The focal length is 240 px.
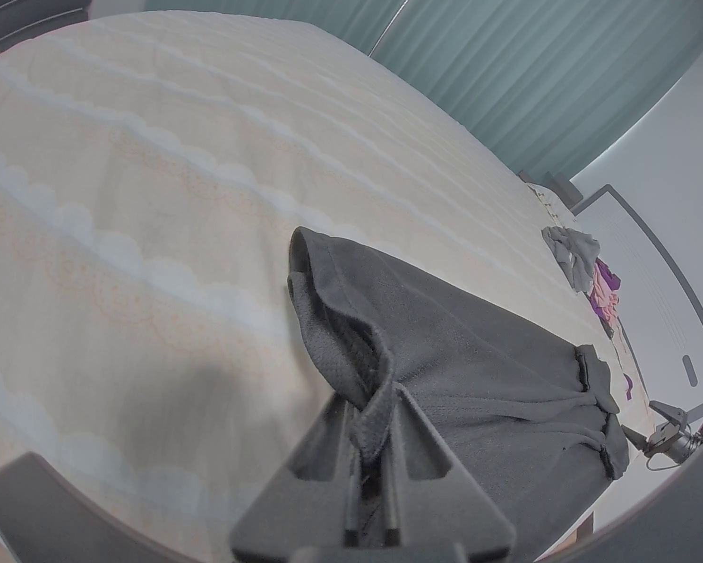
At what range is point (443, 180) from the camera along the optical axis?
32.7 cm

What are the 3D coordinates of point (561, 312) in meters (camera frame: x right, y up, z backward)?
(0.371, -0.063, -0.344)

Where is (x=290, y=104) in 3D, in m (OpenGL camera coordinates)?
(-0.067, 0.183, -0.216)

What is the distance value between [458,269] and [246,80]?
295mm

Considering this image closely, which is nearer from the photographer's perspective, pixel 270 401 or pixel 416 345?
pixel 270 401

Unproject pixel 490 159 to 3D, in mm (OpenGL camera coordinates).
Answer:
(571, 500, -842)

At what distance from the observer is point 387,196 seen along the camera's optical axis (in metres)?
0.21

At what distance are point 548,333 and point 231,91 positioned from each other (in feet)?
1.42

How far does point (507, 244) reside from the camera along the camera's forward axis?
0.34 meters

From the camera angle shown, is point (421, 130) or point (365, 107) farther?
point (421, 130)

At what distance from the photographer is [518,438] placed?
0.15 metres

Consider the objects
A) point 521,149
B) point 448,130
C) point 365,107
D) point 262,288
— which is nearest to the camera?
point 262,288

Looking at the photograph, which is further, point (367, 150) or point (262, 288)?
point (367, 150)

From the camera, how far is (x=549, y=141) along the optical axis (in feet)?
3.94

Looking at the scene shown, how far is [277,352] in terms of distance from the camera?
104mm

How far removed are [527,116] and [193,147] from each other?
72.47 inches

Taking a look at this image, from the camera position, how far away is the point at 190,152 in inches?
4.92

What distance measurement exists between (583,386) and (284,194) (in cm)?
42.8

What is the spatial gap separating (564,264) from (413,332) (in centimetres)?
65.8

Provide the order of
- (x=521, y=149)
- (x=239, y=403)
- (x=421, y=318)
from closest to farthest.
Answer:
(x=239, y=403), (x=421, y=318), (x=521, y=149)

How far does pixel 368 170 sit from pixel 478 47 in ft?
4.94

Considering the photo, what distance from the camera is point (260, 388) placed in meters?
0.09

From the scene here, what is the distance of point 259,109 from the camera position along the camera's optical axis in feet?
0.60
